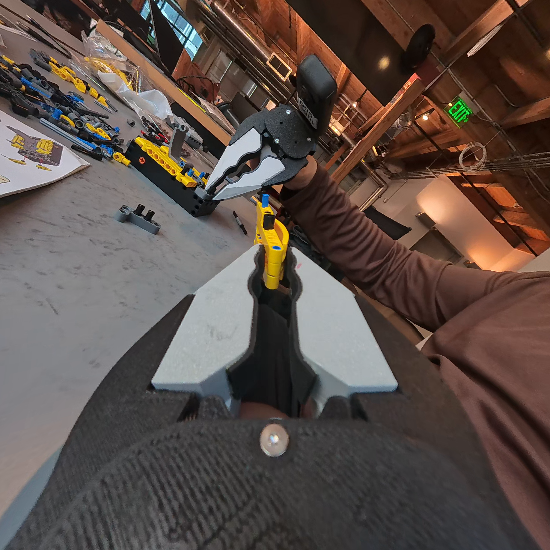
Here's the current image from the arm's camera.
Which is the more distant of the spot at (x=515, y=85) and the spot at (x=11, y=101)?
the spot at (x=515, y=85)
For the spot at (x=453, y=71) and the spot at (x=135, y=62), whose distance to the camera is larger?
the spot at (x=453, y=71)
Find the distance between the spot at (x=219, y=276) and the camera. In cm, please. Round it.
11 cm
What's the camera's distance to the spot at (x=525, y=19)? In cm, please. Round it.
208 cm
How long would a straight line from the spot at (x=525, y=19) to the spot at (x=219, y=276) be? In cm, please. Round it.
375 cm
